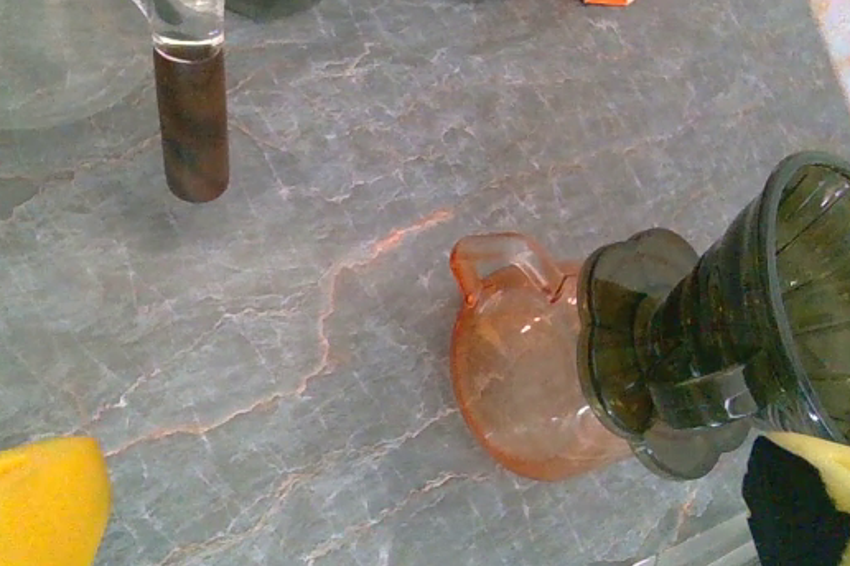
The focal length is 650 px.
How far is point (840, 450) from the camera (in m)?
0.083
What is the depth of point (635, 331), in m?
0.241
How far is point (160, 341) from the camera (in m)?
0.242
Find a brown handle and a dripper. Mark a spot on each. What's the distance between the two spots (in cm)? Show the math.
Brown handle: pixel (190, 79), depth ≈ 19.2 cm
Dripper: pixel (806, 326), depth ≈ 23.8 cm
Difference in the image plane ≈ 22.6 cm
Depth difference = 23.8 - 19.2 = 4.6 cm
Straight-line distance = sqrt(difference in the image plane^2 + depth difference^2) = sqrt(22.6^2 + 4.6^2) = 23.1 cm
